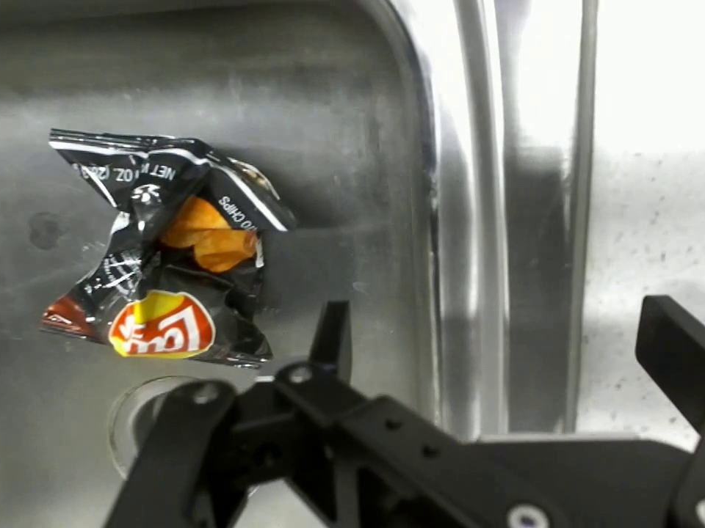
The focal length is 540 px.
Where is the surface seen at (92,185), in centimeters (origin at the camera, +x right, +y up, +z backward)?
(-12.2, 3.7, -26.3)

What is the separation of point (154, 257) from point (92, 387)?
0.517 ft

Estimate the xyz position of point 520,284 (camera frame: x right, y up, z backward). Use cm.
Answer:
(5.9, -0.7, -18.5)

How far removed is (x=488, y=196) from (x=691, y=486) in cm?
11.8

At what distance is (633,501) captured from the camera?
0.08m

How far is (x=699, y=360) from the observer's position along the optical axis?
122 mm

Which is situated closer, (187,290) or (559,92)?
(559,92)

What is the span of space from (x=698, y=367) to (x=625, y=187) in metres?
0.07

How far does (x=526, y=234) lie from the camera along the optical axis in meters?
0.18

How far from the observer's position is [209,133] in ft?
1.01

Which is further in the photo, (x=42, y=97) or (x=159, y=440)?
(x=42, y=97)

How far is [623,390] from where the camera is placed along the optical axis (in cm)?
19.7

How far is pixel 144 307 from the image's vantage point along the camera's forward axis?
27.4 centimetres

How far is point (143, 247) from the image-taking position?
0.25 meters

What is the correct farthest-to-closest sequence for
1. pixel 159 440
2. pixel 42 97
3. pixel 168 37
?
pixel 42 97 → pixel 168 37 → pixel 159 440

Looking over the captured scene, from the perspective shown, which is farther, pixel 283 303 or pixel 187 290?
pixel 283 303

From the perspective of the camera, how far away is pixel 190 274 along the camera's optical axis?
0.30 meters

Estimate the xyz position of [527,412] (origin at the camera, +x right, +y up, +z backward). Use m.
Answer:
(0.067, -0.057, -0.202)

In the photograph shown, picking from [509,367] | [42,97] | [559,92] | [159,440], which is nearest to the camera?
[159,440]

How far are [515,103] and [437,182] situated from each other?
0.116ft

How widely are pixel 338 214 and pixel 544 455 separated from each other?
9.39 inches

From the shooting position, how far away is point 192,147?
0.863 ft

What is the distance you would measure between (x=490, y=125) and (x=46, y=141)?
26.7 centimetres
